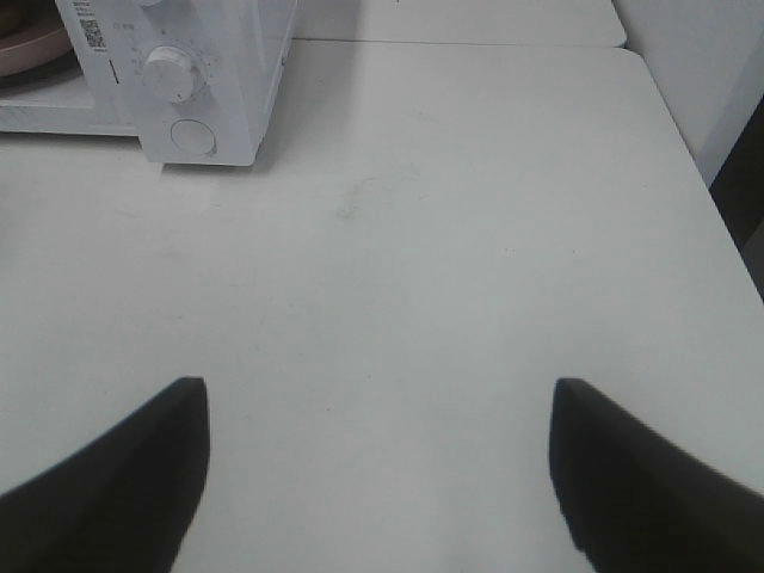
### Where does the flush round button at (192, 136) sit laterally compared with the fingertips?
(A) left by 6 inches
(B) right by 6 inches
A

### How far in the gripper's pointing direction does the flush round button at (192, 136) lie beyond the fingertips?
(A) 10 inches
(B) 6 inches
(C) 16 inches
C

